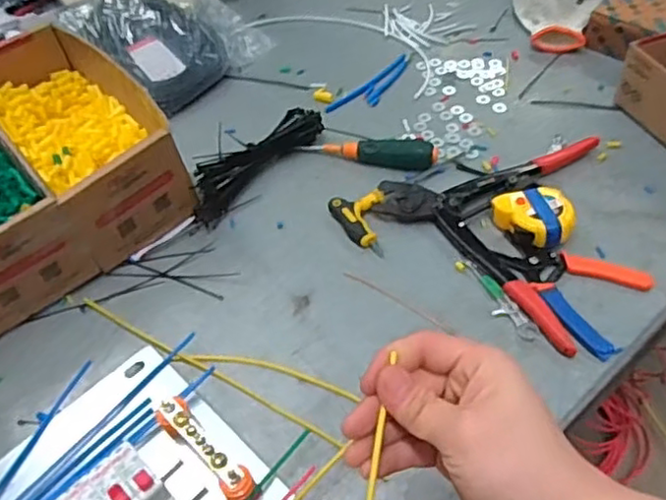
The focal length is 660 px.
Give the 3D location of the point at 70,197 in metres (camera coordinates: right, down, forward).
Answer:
(-0.245, -0.049, 0.624)

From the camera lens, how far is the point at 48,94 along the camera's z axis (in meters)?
0.832

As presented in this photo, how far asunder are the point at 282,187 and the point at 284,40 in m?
0.308

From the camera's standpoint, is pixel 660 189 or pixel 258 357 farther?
pixel 660 189

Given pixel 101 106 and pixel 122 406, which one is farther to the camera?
pixel 101 106

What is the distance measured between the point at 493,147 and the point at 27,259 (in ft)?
1.717

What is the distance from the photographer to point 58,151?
2.416ft

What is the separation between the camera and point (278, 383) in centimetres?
59.7

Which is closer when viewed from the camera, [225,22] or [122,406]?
[122,406]

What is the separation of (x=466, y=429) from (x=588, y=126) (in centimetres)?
58.5

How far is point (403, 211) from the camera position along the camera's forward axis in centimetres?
71.7

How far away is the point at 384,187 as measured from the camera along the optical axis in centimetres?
73.8

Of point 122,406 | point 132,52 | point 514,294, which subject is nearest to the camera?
point 122,406

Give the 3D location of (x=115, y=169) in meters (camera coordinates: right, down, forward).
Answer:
(-0.212, -0.078, 0.651)

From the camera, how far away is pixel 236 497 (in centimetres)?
50.7

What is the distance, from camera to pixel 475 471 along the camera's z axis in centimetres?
32.9

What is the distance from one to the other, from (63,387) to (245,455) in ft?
0.642

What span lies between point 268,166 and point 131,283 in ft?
0.708

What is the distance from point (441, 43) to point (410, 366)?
0.679 meters

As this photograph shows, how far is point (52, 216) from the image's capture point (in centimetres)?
61.8

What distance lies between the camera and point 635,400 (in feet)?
3.318

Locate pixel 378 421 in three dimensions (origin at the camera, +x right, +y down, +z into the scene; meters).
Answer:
(0.025, 0.095, 0.369)

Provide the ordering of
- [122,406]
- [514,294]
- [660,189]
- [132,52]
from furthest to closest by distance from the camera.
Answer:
[132,52] > [660,189] > [514,294] > [122,406]
